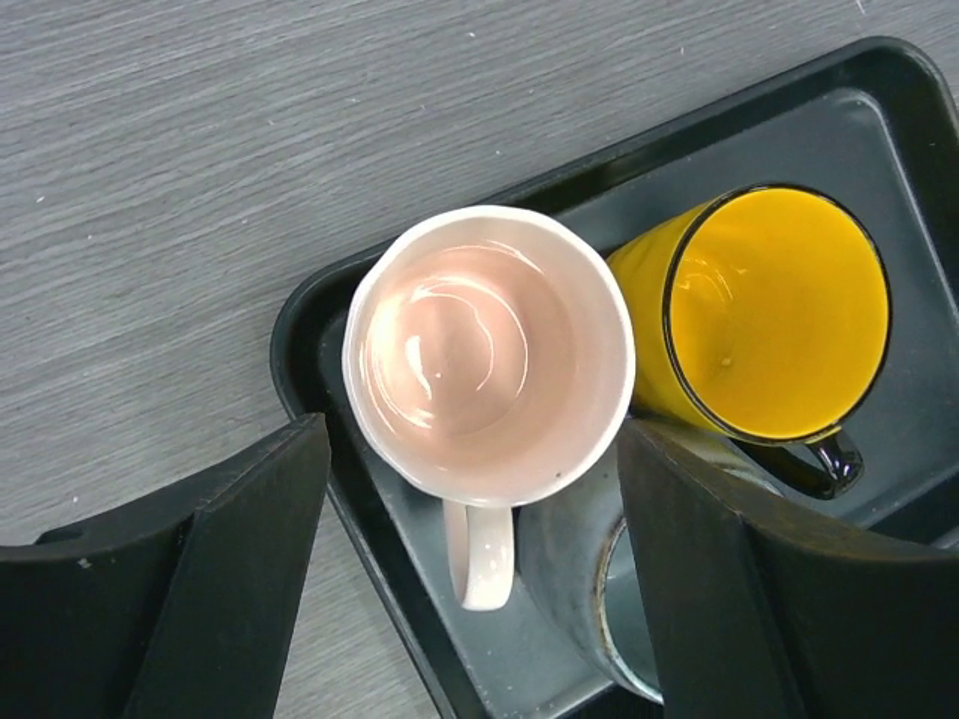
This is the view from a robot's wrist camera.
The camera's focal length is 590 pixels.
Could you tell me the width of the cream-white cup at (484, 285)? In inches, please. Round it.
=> About 3 in across.
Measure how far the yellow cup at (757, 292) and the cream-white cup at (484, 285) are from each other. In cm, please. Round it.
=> Just about 12 cm.
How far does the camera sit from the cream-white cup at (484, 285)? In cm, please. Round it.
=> Estimated at 24 cm.
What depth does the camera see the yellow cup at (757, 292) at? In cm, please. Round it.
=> I'd estimate 26 cm.
